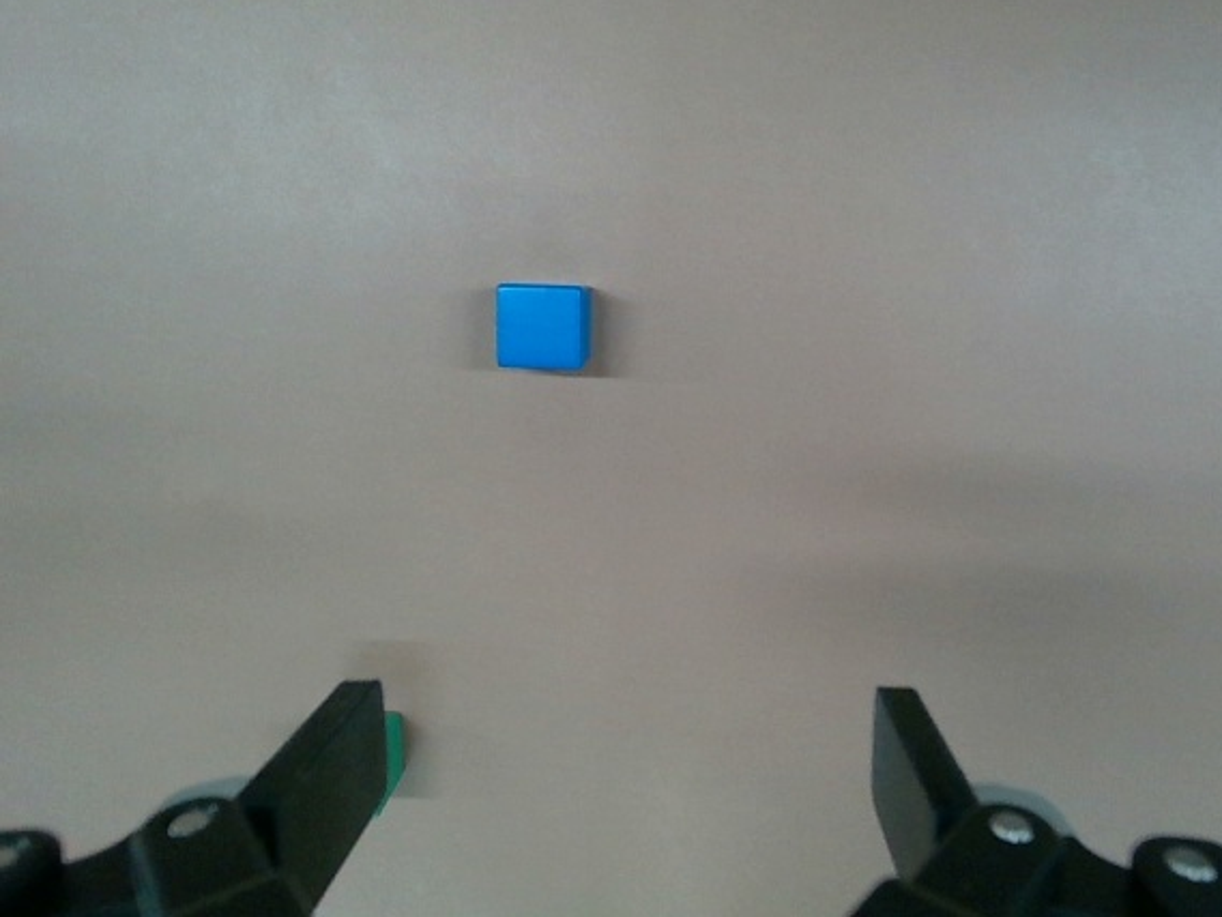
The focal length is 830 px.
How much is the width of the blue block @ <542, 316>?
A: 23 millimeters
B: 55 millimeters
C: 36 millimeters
B

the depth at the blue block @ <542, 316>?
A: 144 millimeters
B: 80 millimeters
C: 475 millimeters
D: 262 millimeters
C

